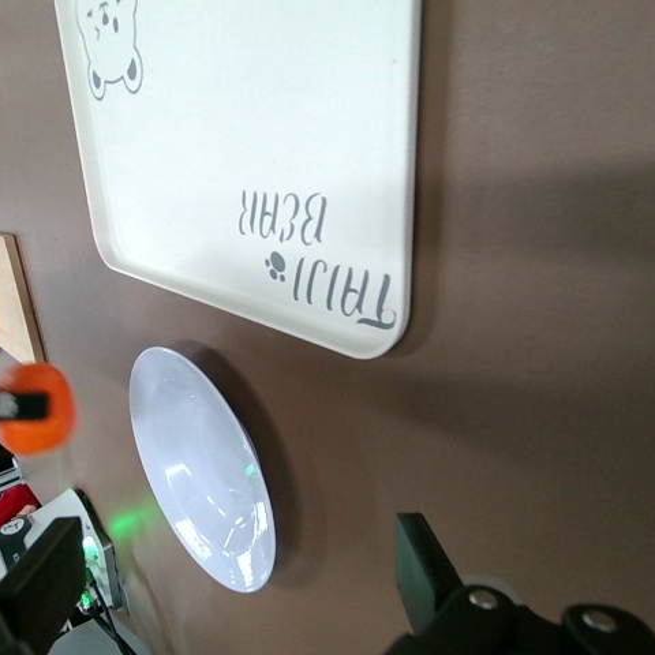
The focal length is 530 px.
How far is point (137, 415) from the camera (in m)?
0.52
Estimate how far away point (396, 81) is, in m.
0.24
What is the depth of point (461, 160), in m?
0.23
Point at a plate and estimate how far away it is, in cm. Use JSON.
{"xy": [198, 457], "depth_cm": 49.3}
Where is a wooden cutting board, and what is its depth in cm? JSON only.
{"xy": [17, 333], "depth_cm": 93.5}
